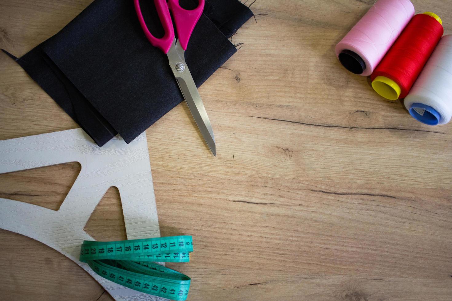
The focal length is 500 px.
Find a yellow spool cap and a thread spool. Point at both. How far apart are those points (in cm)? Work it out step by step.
Yellow spool cap: at (386, 88), depth ≈ 55.6 cm
Thread spool: at (407, 56), depth ≈ 53.3 cm
Gap across the image ≈ 3.4 cm
Depth gap = 55.6 - 53.3 = 2.3 cm
Straight-line distance = √(gap across the image² + depth gap²) = √(3.4² + 2.3²) = 4.1 cm
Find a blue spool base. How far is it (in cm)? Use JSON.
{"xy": [425, 114], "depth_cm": 55.2}
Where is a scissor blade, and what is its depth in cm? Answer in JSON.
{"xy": [197, 108], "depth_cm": 52.4}
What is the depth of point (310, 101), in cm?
55.9
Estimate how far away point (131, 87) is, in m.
0.516
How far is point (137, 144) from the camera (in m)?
0.528
